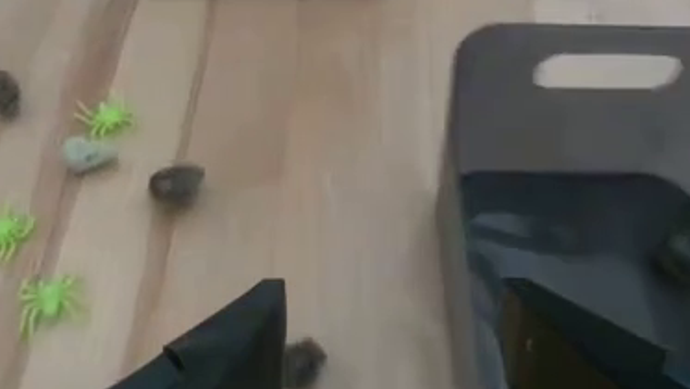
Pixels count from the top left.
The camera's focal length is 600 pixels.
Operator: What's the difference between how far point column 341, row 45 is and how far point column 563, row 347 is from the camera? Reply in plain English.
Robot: Point column 341, row 45 is farther from the camera than point column 563, row 347 by 25.9 centimeters.
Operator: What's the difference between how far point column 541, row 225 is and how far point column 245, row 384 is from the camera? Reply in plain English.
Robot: Point column 541, row 225 is farther from the camera than point column 245, row 384 by 20.1 centimeters.
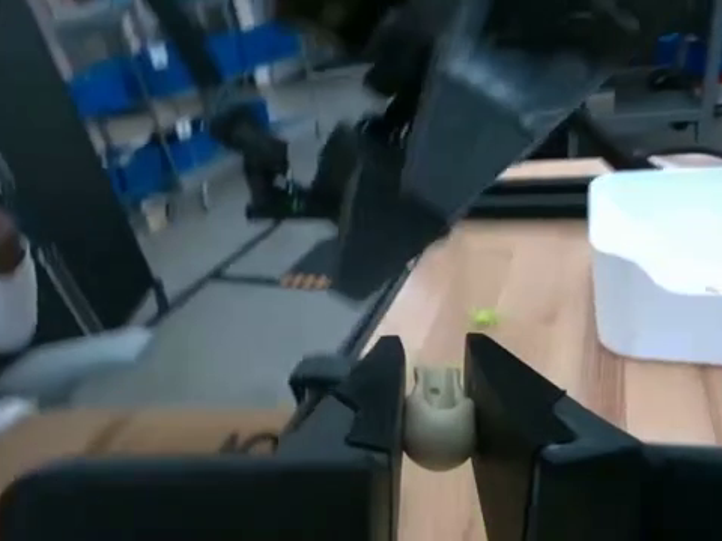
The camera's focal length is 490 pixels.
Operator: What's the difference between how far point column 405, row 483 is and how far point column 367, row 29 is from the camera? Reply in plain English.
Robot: Point column 405, row 483 is farther from the camera than point column 367, row 29 by 9.5 centimeters.
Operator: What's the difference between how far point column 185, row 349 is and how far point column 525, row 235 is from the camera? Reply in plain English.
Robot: Point column 185, row 349 is farther from the camera than point column 525, row 235 by 149.1 centimeters.
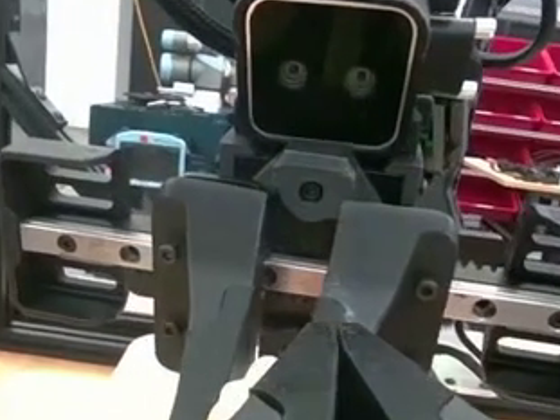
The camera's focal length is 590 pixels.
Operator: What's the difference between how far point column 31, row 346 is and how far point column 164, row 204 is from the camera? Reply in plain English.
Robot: Point column 31, row 346 is farther from the camera than point column 164, row 204 by 34.1 centimeters.
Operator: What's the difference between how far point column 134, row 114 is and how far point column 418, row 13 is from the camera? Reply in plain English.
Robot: Point column 134, row 114 is farther from the camera than point column 418, row 13 by 222.4 centimeters.
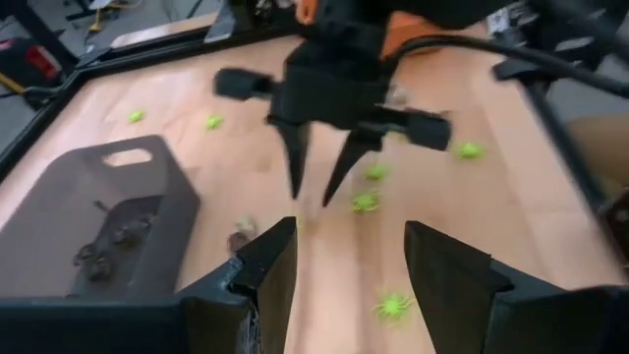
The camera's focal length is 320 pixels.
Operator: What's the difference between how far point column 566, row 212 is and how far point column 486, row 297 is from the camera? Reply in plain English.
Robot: Point column 566, row 212 is farther from the camera than point column 486, row 297 by 19.3 centimeters.
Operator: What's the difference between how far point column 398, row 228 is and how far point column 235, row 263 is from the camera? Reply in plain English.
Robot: Point column 398, row 228 is farther from the camera than point column 235, row 263 by 20.6 centimeters.
